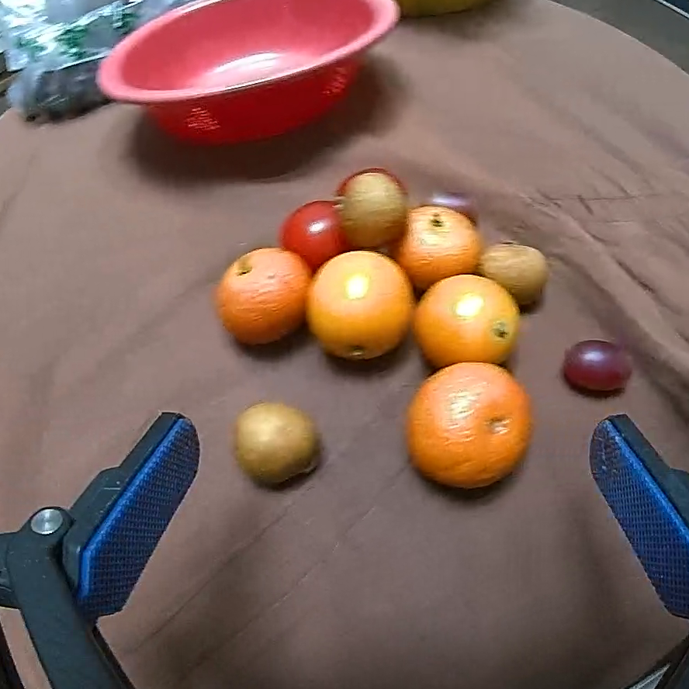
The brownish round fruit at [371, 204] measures 1.0 inches across.
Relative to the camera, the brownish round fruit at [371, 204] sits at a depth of 6.9 inches.
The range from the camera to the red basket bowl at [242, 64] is 13.1 inches.
